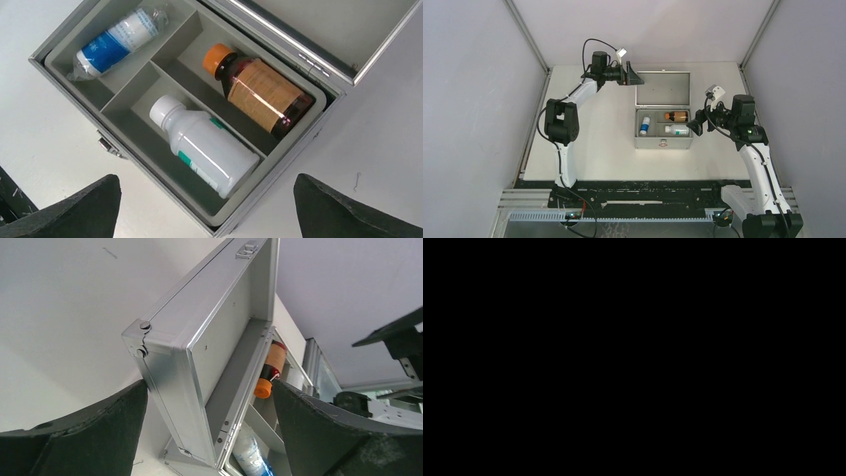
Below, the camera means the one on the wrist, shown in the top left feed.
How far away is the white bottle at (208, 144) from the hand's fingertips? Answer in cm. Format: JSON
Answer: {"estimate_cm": 11.1}
